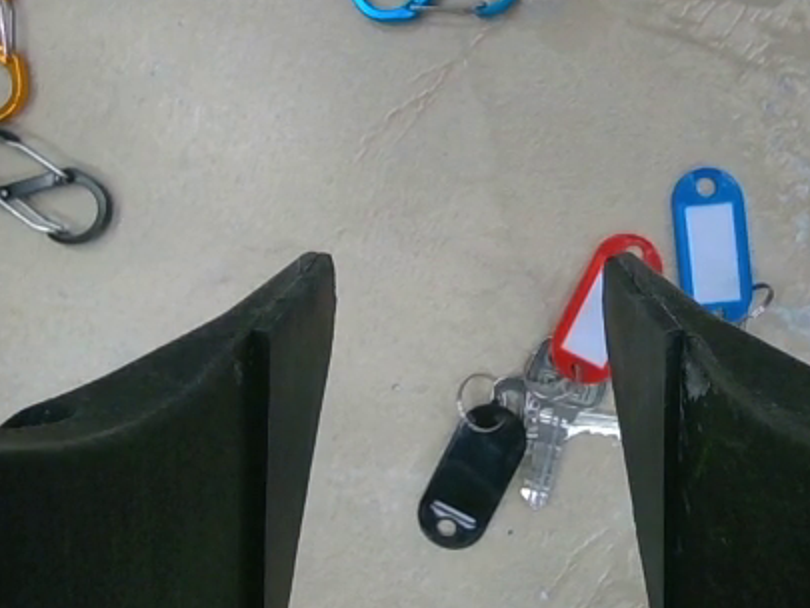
Answer: to be horizontally centred in the photo, the blue tag near (711, 229) moves left.
Sliding the blue tag near (711, 229) over to the orange S-shaped clip would move it in the image in this vertical direction: up.
Moving the red tag near (577, 347) over to the orange S-shaped clip requires a horizontal shift in the frame to the left.
